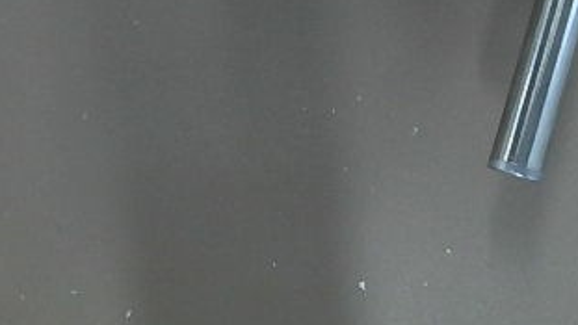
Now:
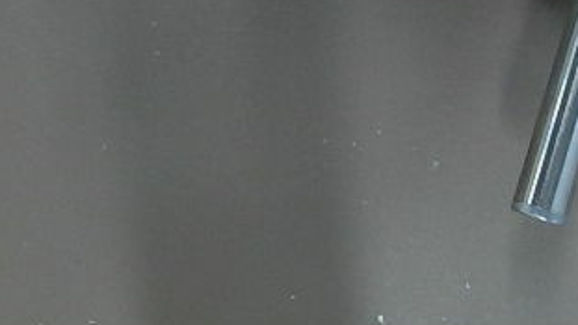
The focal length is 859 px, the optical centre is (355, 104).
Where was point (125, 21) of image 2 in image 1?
out of view
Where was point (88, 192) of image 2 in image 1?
[69, 162]
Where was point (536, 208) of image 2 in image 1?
[512, 165]
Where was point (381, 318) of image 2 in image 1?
[364, 284]
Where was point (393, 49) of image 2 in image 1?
[371, 15]
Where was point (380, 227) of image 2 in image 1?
[360, 193]
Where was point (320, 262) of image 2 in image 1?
[302, 229]
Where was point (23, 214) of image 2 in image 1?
[4, 185]
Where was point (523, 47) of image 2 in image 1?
[501, 11]
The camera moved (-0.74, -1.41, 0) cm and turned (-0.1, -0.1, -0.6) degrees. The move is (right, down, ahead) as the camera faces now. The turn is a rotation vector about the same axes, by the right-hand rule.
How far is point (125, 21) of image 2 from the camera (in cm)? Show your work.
In image 1: out of view, so can't triangulate
Depth by eye ≈ 35.0 cm
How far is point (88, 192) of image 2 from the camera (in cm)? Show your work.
In image 1: (69, 162)
Lens distortion: small
Without the rotation = (69, 162) rotated by (0.1, 0.1, 0.6) degrees = (70, 157)
Parallax in y = 157 - 192 = -35 px
Pixels from centre = 157 - 104 = 53 px
Depth = (focal length × move down - pixels from centre × move ahead) / parallax = (859 × (-1.41) - 53 × 0) / (-35) = (-1211.19 - 0) / (-35) = -1211.19 / (-35) = 34.6 cm
